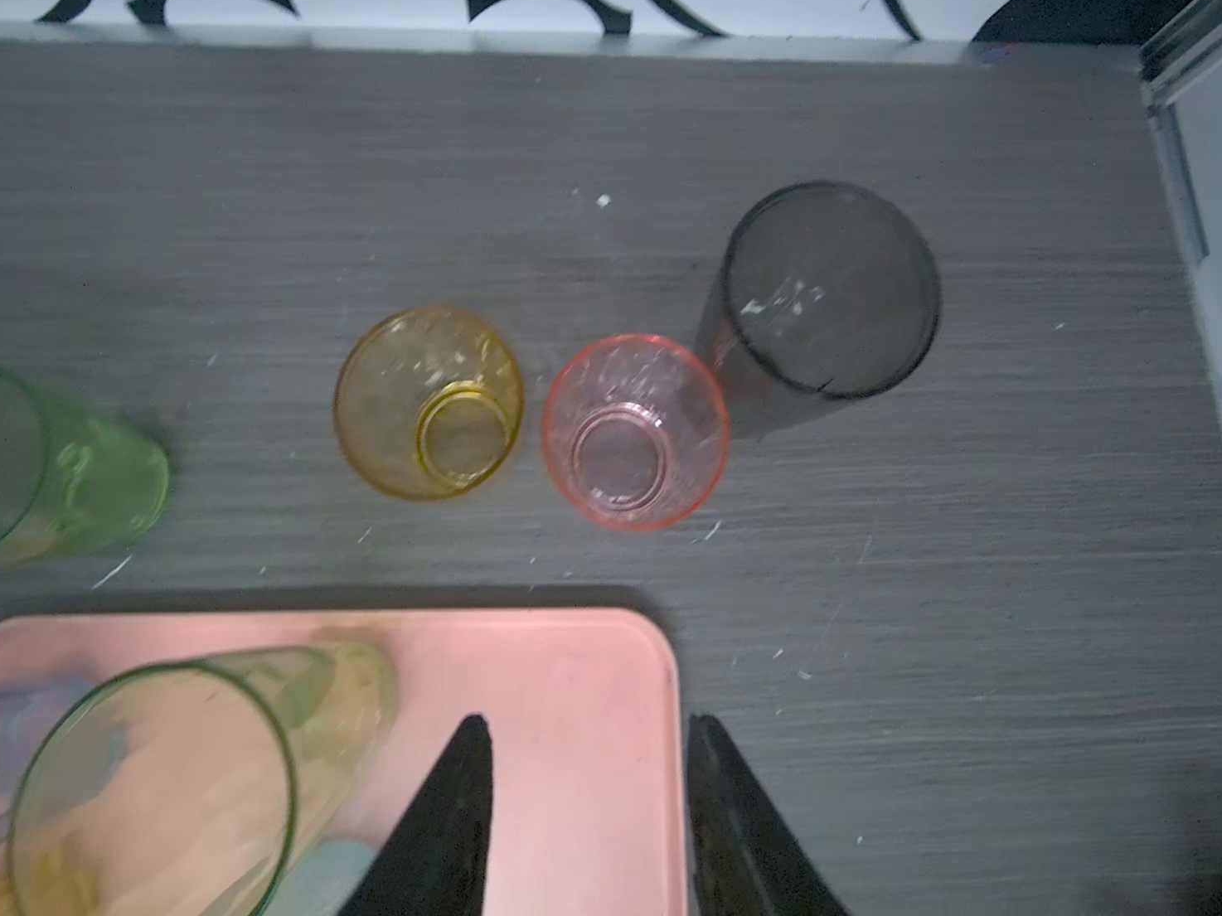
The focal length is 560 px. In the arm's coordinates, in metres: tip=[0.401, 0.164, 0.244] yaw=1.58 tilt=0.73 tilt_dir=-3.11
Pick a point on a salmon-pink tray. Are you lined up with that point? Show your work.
Salmon-pink tray: pixel (569, 676)
Going straight down, the gripper lands at: (594, 629)
Error right in the picture ≈ -0.014 m
Error up in the picture ≈ -0.023 m
Picture right, in the arm's axes = (cos(yaw), sin(yaw)) = (cos(1.58), sin(1.58)) = (-0.009, 1.000)
Picture up, in the arm's axes = (-sin(yaw), cos(yaw)) = (-1.000, -0.009)
Move = error right × picture right + error up × picture up = -0.014 × (-0.009, 1.000) + (-0.023) × (-1.000, -0.009) = (0.023, -0.014) m
New position = tip + move = (0.401, 0.164) + (0.023, -0.014) = (0.424, 0.150) m
Distance to move = √(0.023² + (-0.014)²) = 0.027 m
Lined up (within 0.02 m)? 0.027 ≥ 0.02, so no
